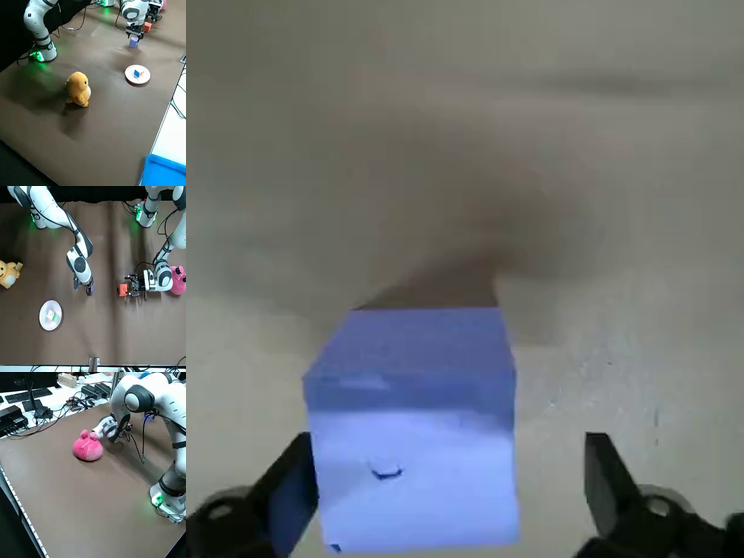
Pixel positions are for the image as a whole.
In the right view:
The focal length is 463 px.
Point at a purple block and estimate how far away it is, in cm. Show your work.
Pixel: (416, 430)
Edges: (310, 433), (514, 418)
Size in the image = √((514 - 310)² + (433 - 418)²) = 205 px
True size ≈ 5.5 cm
Distance = focal length × true size / size in the image = 463 × 5.5 / 205 = 12.4 cm
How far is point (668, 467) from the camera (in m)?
0.206
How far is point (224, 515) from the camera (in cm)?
9.4
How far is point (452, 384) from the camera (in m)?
0.122
